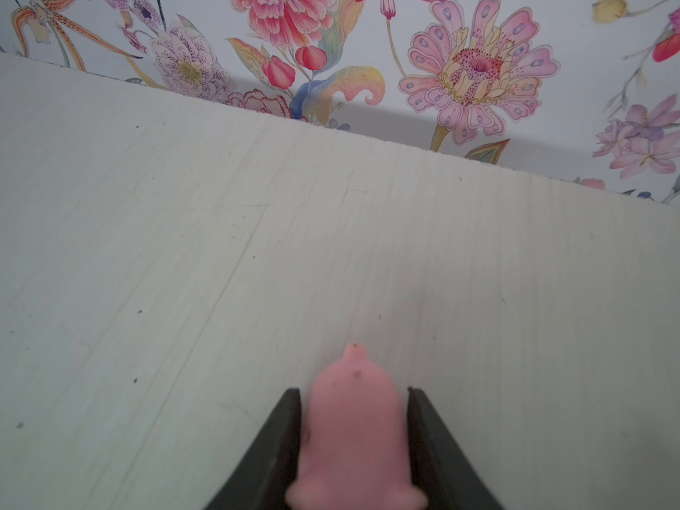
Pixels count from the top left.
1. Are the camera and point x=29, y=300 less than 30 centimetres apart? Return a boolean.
True
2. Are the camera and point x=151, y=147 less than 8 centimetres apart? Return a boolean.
False
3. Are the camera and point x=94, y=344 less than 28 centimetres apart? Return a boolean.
True
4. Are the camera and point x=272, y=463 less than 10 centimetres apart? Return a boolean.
True
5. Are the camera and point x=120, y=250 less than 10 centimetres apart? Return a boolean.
False
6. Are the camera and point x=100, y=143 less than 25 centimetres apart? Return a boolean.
True
